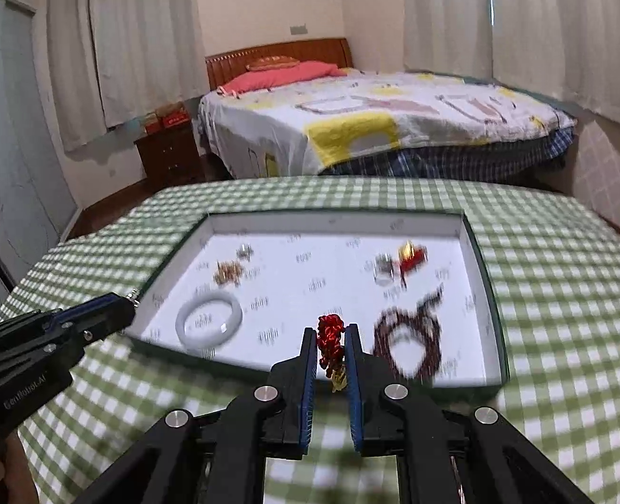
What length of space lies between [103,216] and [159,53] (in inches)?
55.40

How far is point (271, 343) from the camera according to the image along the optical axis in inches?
9.33

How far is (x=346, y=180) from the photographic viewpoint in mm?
524

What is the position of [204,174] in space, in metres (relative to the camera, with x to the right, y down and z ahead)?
(-0.836, -0.614, 2.155)

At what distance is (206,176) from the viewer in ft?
7.04

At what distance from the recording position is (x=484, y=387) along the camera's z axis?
0.14 metres

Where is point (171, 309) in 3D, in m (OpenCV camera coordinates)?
(-0.151, 0.060, 0.287)

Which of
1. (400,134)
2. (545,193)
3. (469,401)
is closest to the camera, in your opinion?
(469,401)

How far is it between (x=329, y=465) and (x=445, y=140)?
75.5 cm

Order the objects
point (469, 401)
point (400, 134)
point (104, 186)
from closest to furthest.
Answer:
1. point (469, 401)
2. point (400, 134)
3. point (104, 186)

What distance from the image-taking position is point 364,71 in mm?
2332

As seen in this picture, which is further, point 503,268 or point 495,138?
point 495,138

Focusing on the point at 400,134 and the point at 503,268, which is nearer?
the point at 503,268

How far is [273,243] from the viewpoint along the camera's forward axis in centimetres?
35.4

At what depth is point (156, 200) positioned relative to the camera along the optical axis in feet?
2.00

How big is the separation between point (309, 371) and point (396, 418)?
31 mm

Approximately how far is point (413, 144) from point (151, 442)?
0.70 m

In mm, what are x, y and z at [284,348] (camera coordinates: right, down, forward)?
(-21, 79, 231)

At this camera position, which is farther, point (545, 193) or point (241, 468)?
point (545, 193)

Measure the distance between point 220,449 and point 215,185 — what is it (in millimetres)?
617

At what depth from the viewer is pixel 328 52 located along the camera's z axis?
7.616 ft

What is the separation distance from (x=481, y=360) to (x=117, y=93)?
2.60 meters

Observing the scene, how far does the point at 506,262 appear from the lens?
0.27 metres
